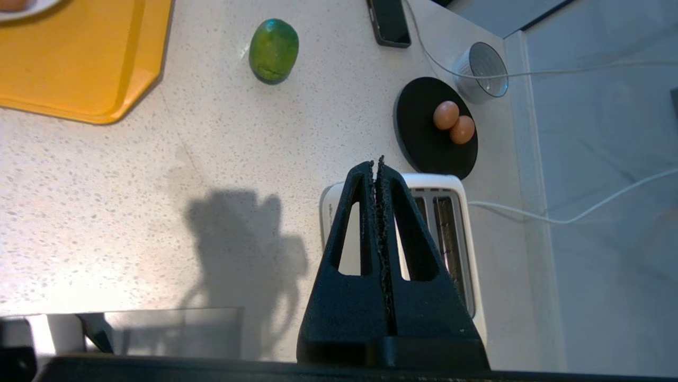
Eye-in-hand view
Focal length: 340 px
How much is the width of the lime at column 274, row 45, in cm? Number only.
5.9
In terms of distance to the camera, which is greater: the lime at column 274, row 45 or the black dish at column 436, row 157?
black dish
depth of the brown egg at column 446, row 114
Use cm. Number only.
58.0
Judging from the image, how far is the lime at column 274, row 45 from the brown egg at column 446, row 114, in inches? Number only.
12.2
